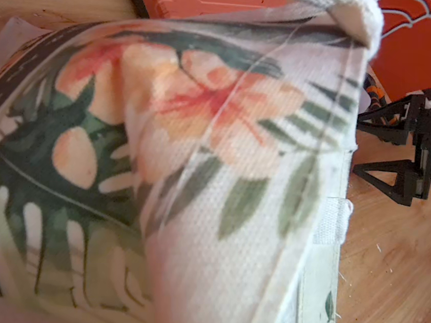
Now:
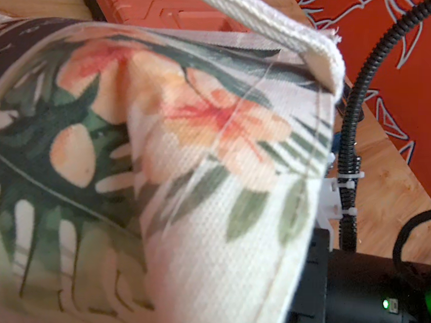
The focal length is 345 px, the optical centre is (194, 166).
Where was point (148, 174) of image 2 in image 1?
moved
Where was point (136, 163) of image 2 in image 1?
moved
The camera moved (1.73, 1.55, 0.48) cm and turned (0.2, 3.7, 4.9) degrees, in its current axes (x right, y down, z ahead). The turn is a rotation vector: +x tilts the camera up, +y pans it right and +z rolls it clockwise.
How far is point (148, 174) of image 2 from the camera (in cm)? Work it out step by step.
In image 1: it moved, so can't triangulate
Depth by eye: about 9.2 cm
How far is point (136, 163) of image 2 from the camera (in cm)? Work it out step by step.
In image 1: it moved, so can't triangulate
Depth by eye: about 9.8 cm
